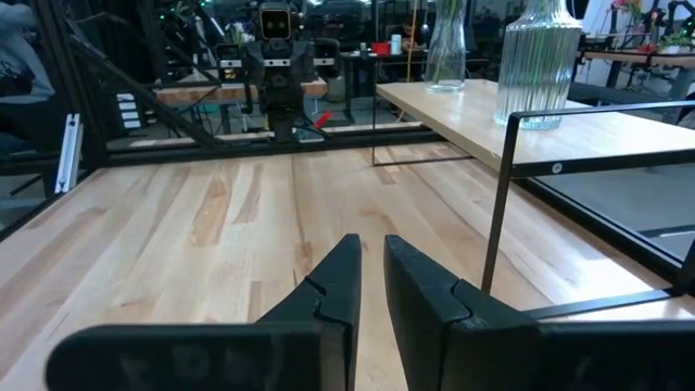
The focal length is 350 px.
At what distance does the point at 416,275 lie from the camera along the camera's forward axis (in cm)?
7.6

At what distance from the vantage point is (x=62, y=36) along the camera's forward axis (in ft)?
1.963

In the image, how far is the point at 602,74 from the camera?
3.250m

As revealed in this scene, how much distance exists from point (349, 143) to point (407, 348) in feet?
2.287

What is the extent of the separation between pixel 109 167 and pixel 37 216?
21.2 centimetres

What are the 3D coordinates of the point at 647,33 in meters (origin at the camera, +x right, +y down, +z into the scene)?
(2.650, -1.389, 3.061)

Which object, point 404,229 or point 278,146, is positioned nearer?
point 404,229

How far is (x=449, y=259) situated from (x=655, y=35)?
3971 mm

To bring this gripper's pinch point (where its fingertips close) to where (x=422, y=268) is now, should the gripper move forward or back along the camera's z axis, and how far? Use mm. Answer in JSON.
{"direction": "back", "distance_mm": 30}

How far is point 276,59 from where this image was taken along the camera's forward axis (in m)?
0.537

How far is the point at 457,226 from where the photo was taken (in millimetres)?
454

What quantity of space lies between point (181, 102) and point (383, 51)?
2.950m

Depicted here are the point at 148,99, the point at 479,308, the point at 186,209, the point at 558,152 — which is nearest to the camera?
the point at 479,308

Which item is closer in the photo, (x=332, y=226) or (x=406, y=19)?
(x=332, y=226)

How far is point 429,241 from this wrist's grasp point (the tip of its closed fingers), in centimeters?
33.1

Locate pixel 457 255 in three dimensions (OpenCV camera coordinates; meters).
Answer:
(0.126, 0.072, 0.397)

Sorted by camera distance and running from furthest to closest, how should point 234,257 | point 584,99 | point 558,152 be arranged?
point 584,99 > point 234,257 > point 558,152

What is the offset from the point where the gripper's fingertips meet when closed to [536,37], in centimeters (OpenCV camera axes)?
(15.1, -14.9, 18.5)

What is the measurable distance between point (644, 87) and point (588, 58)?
20.17 inches

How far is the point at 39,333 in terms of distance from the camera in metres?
0.307

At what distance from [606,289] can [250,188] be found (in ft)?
1.602

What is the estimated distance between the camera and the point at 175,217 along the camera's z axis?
499 millimetres

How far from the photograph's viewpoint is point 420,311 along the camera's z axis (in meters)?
0.069

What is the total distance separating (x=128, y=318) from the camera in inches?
12.62

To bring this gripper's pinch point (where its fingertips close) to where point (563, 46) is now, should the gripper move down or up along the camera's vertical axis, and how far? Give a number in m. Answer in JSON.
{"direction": "up", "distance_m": 0.139}

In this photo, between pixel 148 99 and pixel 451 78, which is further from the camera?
pixel 148 99

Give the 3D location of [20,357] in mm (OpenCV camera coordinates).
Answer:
(-264, 135, 284)
